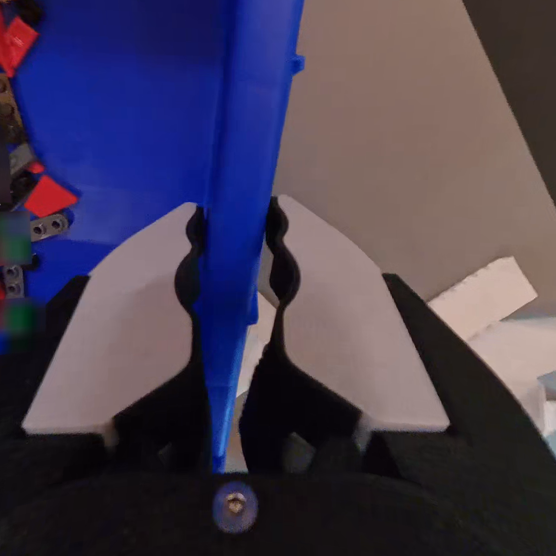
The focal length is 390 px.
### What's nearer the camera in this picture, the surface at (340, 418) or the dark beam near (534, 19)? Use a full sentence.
Of the two, the surface at (340, 418) and the dark beam near (534, 19), the one nearest the camera is the surface at (340, 418).

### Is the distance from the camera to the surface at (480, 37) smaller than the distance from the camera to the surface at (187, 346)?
No

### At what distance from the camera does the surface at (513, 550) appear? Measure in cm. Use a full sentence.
From the lens, the surface at (513, 550) is about 5.6 cm away.

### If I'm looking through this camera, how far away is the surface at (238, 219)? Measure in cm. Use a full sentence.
The camera sees the surface at (238, 219) at a depth of 10.6 cm.

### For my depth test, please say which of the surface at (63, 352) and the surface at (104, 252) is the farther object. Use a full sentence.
Of the surface at (63, 352) and the surface at (104, 252), the more remote from the camera is the surface at (104, 252).

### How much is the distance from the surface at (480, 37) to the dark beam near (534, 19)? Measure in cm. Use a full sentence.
Going straight from the surface at (480, 37) to the dark beam near (534, 19) covers 1.8 cm.

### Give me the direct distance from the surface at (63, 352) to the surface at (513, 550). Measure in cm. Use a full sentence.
The surface at (513, 550) lies at a distance from the surface at (63, 352) of about 7.4 cm.

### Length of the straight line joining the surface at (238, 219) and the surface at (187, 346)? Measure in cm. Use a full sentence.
The surface at (238, 219) and the surface at (187, 346) are 4.2 cm apart.

